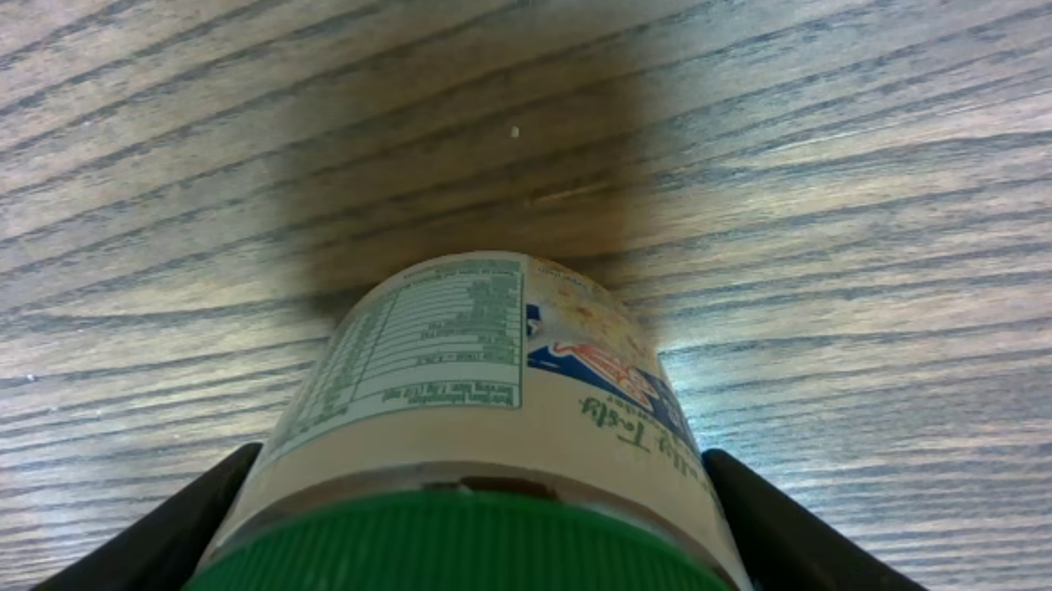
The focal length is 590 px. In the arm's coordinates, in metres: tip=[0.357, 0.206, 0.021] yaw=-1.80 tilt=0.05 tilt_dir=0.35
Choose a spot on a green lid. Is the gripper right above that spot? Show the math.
Green lid: pixel (406, 539)
Going straight down, the gripper lands at: (503, 379)
Offset right in the image ~ -0.007 m
Offset up in the image ~ 0.023 m (as if seen from straight overhead; perspective puts the point's pixel below the landing spot)
Image right, in the arm's axes = (cos(yaw), sin(yaw)) = (cos(-1.80), sin(-1.80)) = (-0.227, -0.974)
Image up, in the arm's axes = (-sin(yaw), cos(yaw)) = (0.974, -0.227)
Move = offset right * image right + offset up * image up = -0.007 * (-0.227, -0.974) + 0.023 * (0.974, -0.227) = (0.024, 0.002) m
New position = tip + move = (0.357, 0.206) + (0.024, 0.002) = (0.381, 0.208) m
Length of the move = sqrt(0.024**2 + 0.002**2) = 0.024 m
Lined up (within 0.02 m)? 0.024 >= 0.02, so no
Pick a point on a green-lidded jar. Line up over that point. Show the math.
Green-lidded jar: pixel (478, 463)
Going straight down, the gripper lands at: (503, 379)
Offset right in the image ~ -0.001 m
Offset up in the image ~ 0.025 m (as if seen from straight overhead; perspective puts the point's pixel below the landing spot)
Image right, in the arm's axes = (cos(yaw), sin(yaw)) = (cos(-1.80), sin(-1.80)) = (-0.227, -0.974)
Image up, in the arm's axes = (-sin(yaw), cos(yaw)) = (0.974, -0.227)
Move = offset right * image right + offset up * image up = -0.001 * (-0.227, -0.974) + 0.025 * (0.974, -0.227) = (0.025, -0.005) m
New position = tip + move = (0.357, 0.206) + (0.025, -0.005) = (0.382, 0.201) m
Length of the move = sqrt(0.025**2 + (-0.005)**2) = 0.025 m
Lined up before moving (within 0.02 m)? 0.025 >= 0.02, so no
